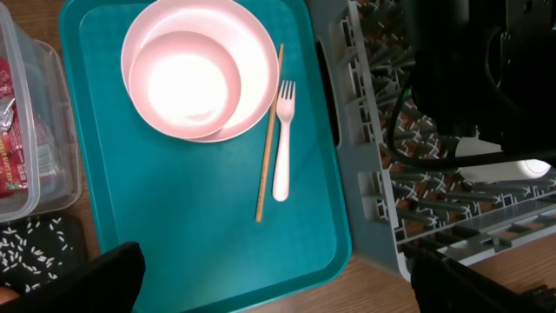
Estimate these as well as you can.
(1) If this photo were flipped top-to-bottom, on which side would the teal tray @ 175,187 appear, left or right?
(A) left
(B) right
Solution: (A)
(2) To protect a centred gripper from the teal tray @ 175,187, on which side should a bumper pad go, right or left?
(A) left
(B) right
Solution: (A)
